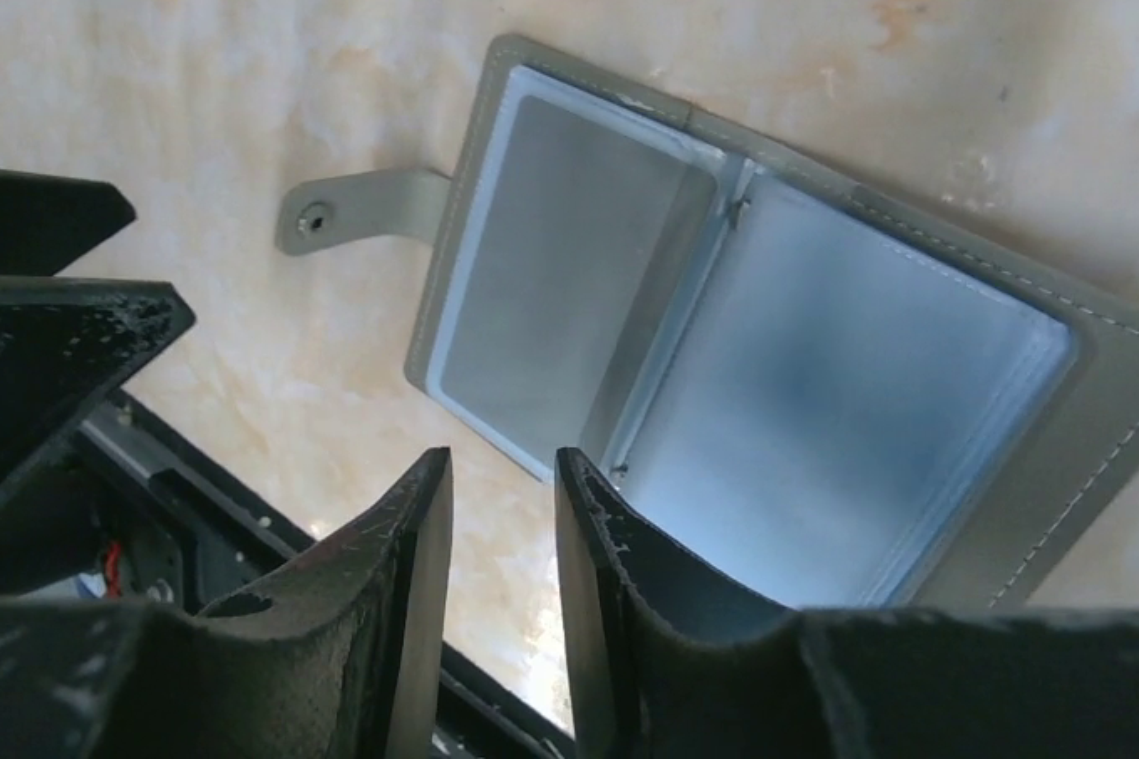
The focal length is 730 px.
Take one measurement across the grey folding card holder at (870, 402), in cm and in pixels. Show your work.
Real span ≈ 18.8 cm
Opposite edges: (349, 176), (1094, 516)
Span in the image = √((1094 - 349)² + (516 - 176)²) = 819 px
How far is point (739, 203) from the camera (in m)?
0.147
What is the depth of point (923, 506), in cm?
13.4
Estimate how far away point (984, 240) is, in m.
0.128
